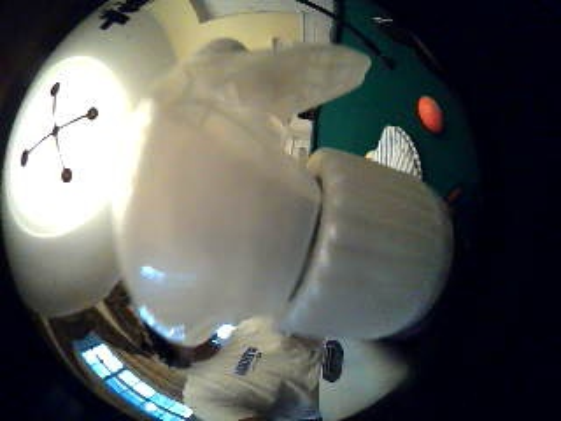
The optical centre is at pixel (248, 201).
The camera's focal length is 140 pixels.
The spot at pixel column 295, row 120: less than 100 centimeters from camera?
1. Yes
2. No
2.

